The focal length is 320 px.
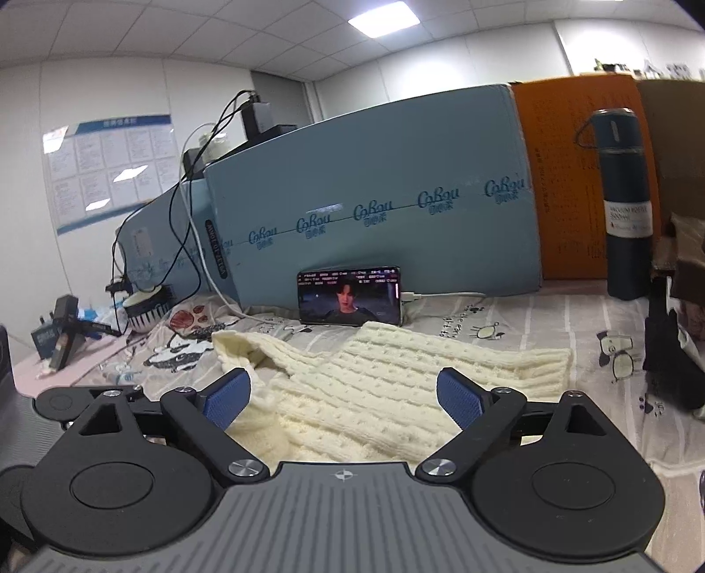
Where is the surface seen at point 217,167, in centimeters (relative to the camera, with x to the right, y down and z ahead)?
(-19.6, -19.9, 47.2)

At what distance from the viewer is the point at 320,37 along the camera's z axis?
2.664 meters

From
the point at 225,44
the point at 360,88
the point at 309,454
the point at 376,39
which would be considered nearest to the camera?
the point at 309,454

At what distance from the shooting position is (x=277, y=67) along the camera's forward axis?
10.490ft

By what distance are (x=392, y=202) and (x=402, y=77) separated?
3.942 m

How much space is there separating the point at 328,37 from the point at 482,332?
359.5 centimetres

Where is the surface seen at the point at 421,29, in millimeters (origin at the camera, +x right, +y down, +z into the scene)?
(877, -2881, 2671)

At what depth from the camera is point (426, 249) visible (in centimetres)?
41.3

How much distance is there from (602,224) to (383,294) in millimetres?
322

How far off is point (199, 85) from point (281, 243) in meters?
3.083

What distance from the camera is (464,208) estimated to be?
0.381m

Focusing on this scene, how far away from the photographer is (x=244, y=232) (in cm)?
49.3

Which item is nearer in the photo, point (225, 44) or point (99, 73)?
point (99, 73)

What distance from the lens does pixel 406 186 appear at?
395 mm

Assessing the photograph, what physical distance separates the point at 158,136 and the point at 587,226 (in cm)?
290.2

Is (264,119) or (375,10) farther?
(375,10)

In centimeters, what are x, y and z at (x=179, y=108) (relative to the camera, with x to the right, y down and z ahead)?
(-145.4, -165.3, 235.7)

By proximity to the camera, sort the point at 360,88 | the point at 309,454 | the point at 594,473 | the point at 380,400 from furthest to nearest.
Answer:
the point at 360,88 > the point at 380,400 > the point at 309,454 > the point at 594,473

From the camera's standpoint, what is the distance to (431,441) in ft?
0.587

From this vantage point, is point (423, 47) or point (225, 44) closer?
point (225, 44)

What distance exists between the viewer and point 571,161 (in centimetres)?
33.2

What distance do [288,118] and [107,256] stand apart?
2726 millimetres

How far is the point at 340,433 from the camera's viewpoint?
0.680ft
